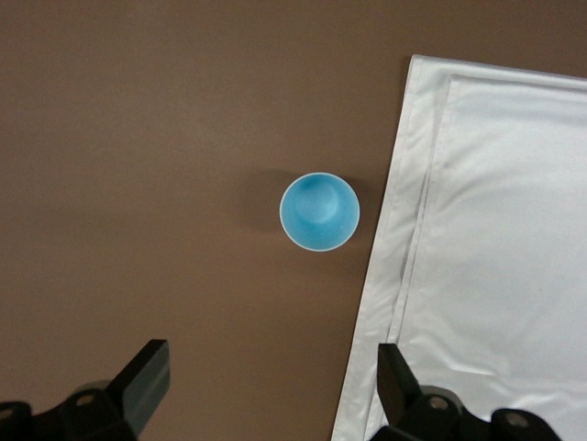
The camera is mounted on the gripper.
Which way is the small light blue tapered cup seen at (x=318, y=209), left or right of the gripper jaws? right
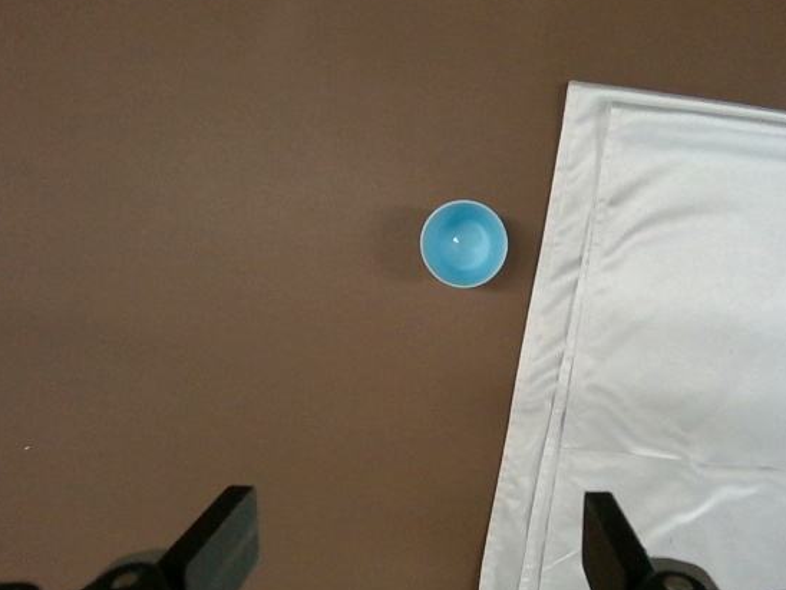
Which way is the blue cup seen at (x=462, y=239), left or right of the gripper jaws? right
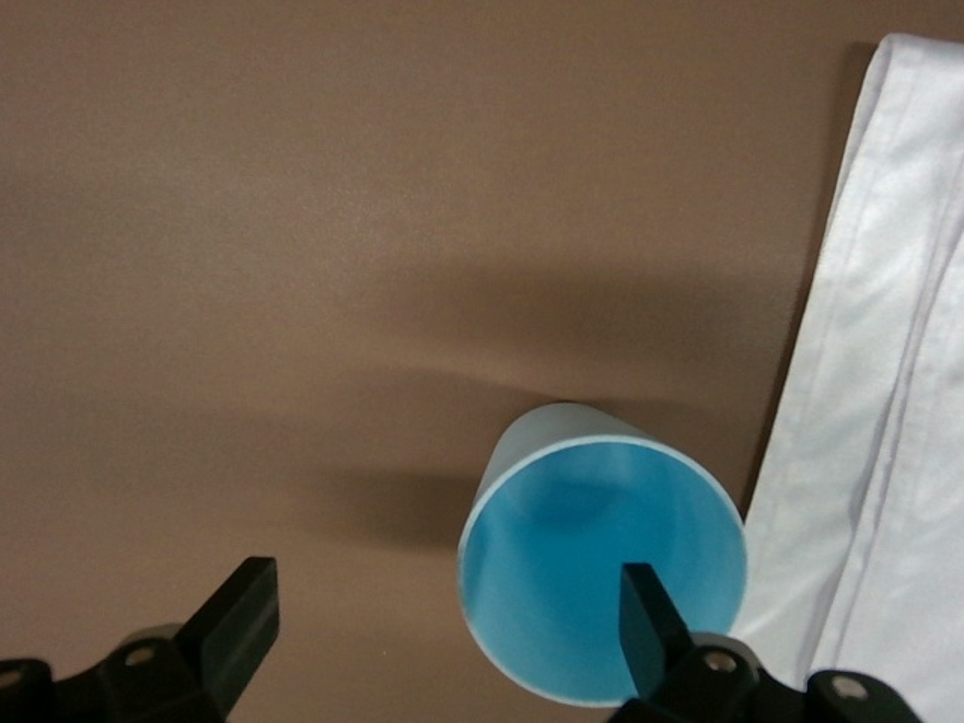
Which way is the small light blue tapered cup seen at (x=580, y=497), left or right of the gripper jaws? right
